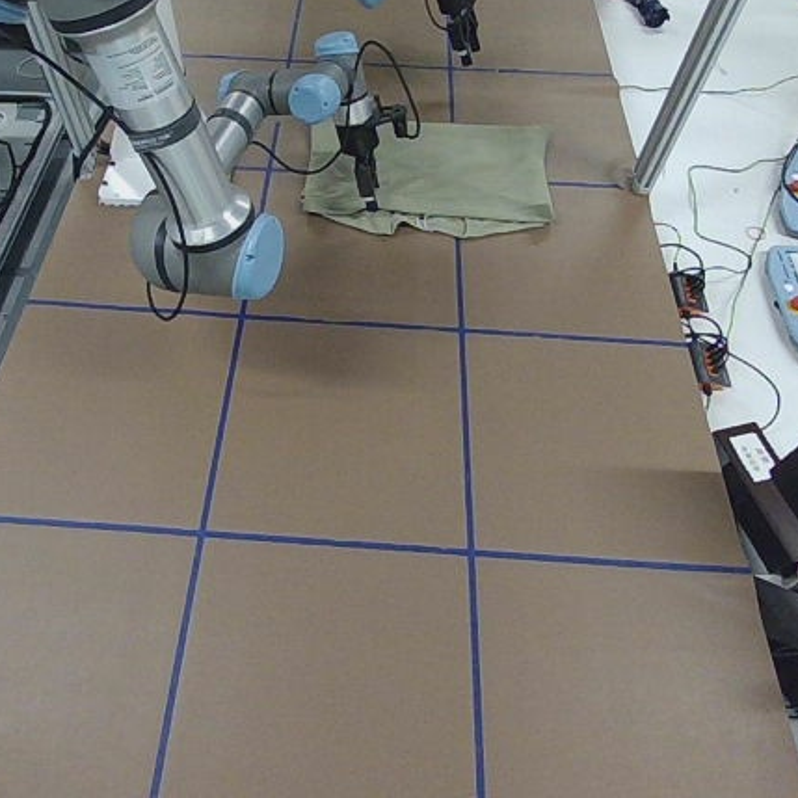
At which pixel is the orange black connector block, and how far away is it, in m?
(689, 285), 1.365 m
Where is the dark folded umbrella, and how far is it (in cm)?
(653, 12), 196.3 cm
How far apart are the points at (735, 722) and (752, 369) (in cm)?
67.4
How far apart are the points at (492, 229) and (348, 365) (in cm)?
43.5
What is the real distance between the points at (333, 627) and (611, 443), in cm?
53.0
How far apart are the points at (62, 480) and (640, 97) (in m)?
1.663
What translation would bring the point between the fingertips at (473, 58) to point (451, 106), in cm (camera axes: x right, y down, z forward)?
-4.0, 8.8, 6.4
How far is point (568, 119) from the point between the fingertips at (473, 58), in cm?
26.1
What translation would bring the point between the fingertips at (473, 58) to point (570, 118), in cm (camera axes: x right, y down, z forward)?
23.0, 12.4, 3.3
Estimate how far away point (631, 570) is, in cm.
99.0
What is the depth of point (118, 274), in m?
1.308
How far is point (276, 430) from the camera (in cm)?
112.2
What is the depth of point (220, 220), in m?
0.853
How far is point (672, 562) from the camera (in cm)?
99.8
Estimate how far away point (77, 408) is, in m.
1.148
